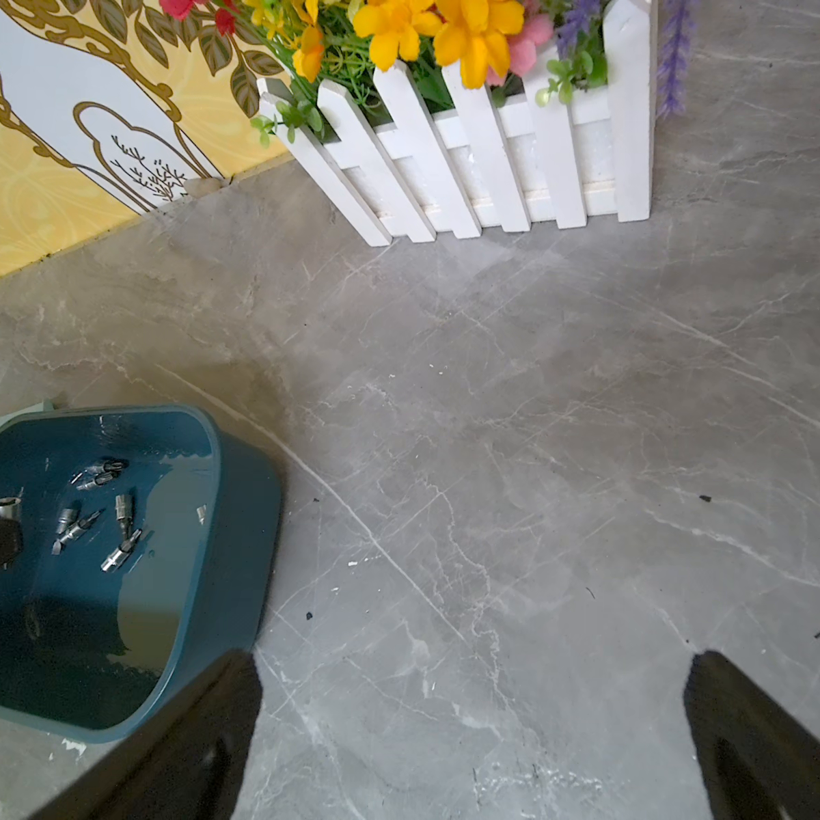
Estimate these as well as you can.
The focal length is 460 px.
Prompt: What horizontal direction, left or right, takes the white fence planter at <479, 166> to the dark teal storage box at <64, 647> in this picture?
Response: left

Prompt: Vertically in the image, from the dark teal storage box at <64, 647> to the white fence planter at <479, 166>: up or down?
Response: up

